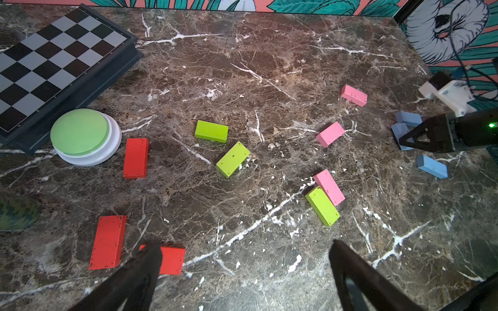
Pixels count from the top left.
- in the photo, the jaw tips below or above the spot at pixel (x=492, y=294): Above
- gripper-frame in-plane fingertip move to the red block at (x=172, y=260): Left: 0.100 meters; down: 0.149 meters
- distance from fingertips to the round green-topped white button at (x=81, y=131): 0.302 meters
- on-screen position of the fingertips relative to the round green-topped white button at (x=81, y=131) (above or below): Below
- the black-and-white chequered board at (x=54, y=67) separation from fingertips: 0.400 meters
